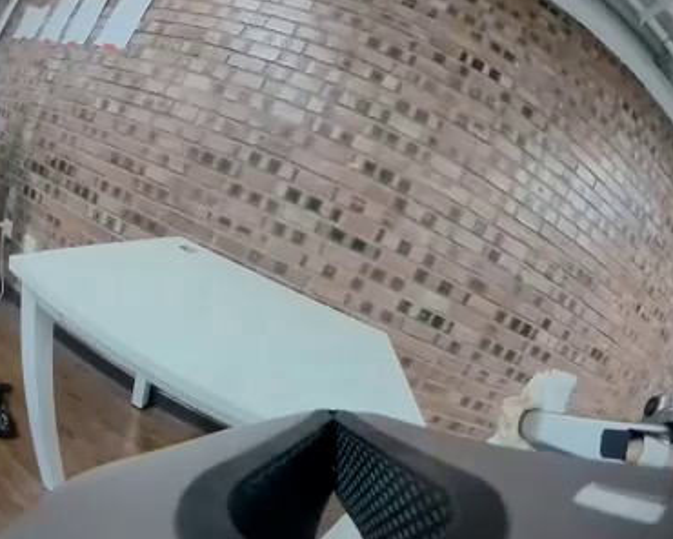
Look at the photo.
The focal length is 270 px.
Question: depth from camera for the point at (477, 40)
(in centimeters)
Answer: 79.4cm

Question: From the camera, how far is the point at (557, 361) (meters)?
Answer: 0.973m

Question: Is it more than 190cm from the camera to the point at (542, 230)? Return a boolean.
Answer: false

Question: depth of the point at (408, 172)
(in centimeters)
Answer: 86.5cm

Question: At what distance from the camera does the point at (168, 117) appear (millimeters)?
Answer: 824mm

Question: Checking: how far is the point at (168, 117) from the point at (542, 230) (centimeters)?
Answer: 144.0cm

